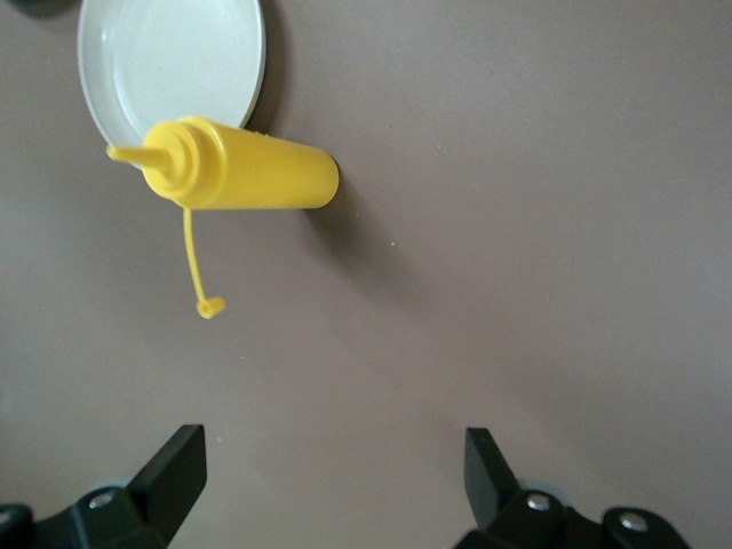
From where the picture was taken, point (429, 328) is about 33.7 centimeters away.
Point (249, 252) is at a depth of 38.8 centimeters.
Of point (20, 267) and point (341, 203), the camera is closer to point (341, 203).
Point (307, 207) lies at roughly 34.0 centimeters from the camera.
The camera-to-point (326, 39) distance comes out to 33.2 centimeters.
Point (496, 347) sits 32.1 centimeters from the camera.
